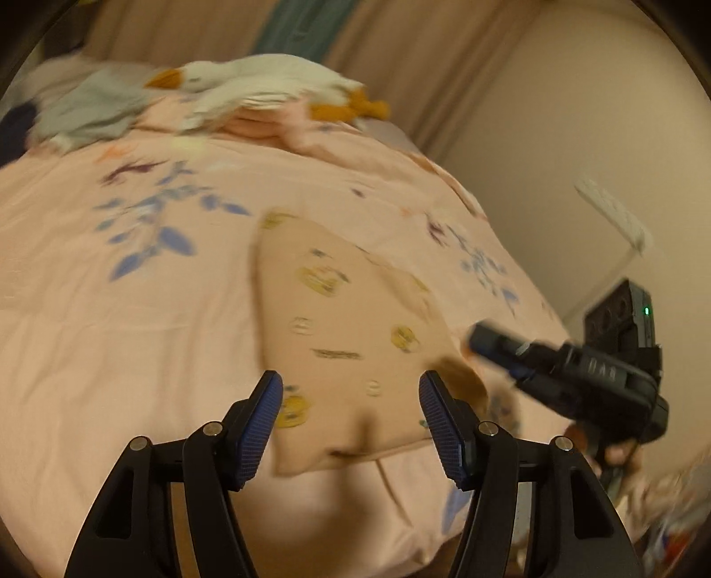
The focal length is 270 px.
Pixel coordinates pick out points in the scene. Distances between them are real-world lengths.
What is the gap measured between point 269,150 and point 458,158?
1381mm

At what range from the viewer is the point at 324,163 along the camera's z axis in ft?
1.775

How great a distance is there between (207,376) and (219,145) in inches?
17.85

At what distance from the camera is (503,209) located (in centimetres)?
116.9

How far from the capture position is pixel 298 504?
12.3cm

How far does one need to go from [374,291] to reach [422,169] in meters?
0.678

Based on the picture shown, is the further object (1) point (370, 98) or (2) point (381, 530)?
(1) point (370, 98)

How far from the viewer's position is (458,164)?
4.668 ft

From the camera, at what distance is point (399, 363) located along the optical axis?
20.2 cm

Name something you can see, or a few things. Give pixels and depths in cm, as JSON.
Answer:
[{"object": "white plush goose", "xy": [262, 84], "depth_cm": 42.2}, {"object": "folded peach garment", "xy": [351, 351], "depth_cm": 18.7}, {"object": "pink bedspread", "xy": [133, 338], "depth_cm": 14.1}]

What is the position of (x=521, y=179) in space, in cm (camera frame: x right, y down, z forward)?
(81.9, -61.0, 106.3)

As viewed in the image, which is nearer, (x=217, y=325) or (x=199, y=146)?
(x=217, y=325)

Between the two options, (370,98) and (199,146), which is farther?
(370,98)

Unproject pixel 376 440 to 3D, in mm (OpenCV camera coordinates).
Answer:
(14, 86, 158)

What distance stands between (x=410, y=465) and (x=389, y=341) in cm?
9.7

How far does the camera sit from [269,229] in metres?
0.239

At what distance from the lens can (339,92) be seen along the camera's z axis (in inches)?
28.21

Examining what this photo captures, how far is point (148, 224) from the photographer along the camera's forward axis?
0.220 metres
